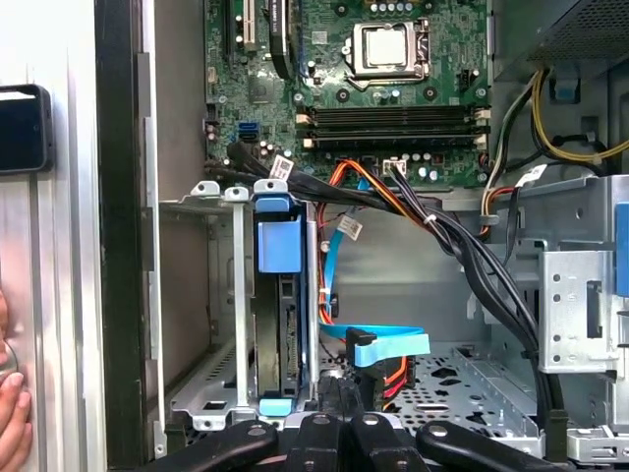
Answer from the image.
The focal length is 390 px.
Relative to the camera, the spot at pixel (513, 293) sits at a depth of 23.8 centimeters.
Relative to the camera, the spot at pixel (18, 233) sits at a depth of 36.7 centimeters.
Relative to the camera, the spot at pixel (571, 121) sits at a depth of 33.8 centimeters.
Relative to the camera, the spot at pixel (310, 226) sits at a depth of 20.9 centimeters.
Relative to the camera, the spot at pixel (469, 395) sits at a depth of 26.1 centimeters.
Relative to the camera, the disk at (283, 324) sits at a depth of 20.5 centimeters.
